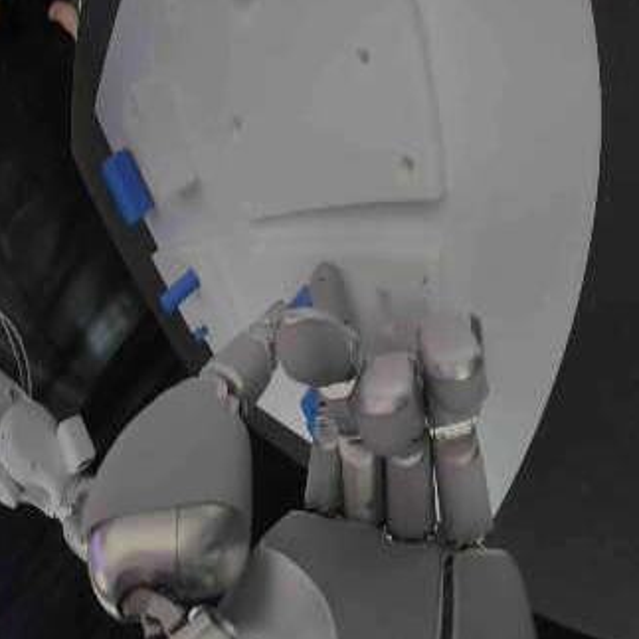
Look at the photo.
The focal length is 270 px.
Comparing the point at (527, 238) and the point at (175, 111), the smaller distance from the camera belongs to the point at (527, 238).
The point at (396, 131) appears at a camera distance of 8.1 centimeters.
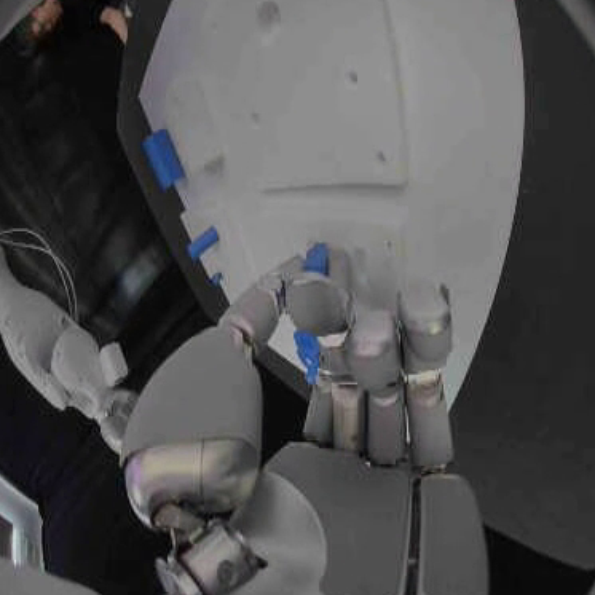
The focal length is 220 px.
Comparing the point at (330, 176) and the point at (437, 173), the smaller distance from the camera belongs to the point at (437, 173).
The point at (209, 212) appears at a camera distance of 23.2 centimeters.
